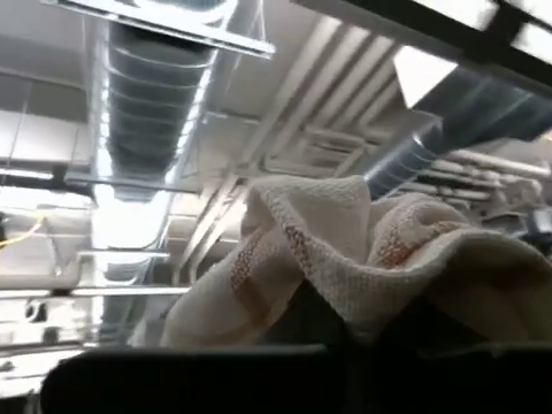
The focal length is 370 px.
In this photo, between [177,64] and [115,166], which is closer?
[177,64]

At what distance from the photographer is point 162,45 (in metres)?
1.575

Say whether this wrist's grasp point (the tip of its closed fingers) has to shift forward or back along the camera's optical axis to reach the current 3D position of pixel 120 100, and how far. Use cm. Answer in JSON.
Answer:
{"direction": "forward", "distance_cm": 175.7}

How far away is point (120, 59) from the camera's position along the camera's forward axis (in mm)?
1632

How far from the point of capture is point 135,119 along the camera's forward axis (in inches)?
78.35

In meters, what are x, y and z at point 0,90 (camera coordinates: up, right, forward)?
(0.644, -1.513, 2.194)

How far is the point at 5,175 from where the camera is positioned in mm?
2648

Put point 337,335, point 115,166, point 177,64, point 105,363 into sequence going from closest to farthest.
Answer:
point 105,363
point 337,335
point 177,64
point 115,166

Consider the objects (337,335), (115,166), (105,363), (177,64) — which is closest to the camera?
(105,363)

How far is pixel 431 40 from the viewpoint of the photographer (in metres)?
1.189

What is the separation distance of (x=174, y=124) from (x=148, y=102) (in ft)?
0.670

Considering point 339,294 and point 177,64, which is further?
point 177,64

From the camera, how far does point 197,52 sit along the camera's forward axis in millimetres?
1631

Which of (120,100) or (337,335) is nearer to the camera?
(337,335)

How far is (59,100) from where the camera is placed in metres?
2.288

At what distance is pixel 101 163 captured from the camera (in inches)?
94.37

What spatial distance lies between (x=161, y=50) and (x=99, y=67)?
331 mm

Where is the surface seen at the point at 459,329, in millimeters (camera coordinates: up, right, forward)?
(-21, 32, 61)

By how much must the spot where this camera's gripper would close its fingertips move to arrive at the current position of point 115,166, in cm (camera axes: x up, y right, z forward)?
(27.1, -100.0, 227.8)

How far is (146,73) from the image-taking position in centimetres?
170.5

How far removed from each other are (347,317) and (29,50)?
2455 millimetres

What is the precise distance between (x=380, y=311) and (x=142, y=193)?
2792 millimetres

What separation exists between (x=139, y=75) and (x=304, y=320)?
6.105 ft

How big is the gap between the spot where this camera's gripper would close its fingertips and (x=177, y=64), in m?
1.757

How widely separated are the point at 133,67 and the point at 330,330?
1829mm

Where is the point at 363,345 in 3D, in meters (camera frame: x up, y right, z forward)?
(-0.028, 0.018, 0.074)
